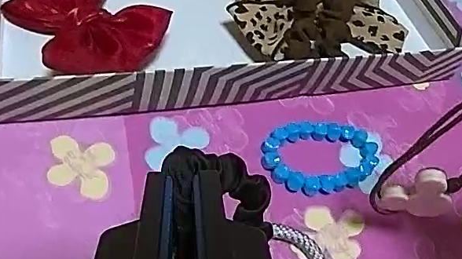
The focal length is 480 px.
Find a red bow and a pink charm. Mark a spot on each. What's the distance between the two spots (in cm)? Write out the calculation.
Red bow: pixel (86, 28), depth ≈ 27.3 cm
Pink charm: pixel (419, 194), depth ≈ 21.9 cm
Difference across the image ≈ 19.6 cm
Depth difference = 27.3 - 21.9 = 5.4 cm
Straight-line distance = √(difference across the image² + depth difference²) = √(19.6² + 5.4²) = 20.3 cm
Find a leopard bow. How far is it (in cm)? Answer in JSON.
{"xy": [309, 16], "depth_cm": 30.4}
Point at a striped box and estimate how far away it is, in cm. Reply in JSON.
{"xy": [224, 88], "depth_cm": 26.4}
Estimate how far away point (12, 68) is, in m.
0.27
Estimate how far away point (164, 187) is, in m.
0.11
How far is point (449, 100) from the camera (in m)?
0.32
